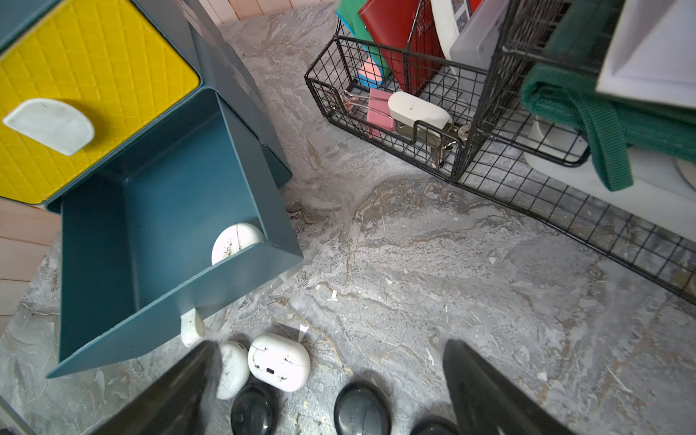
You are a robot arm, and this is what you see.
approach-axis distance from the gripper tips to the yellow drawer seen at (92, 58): 4.6 inches
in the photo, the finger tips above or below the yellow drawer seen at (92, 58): below
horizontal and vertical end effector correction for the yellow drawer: 6.1 inches left, 4.0 inches up
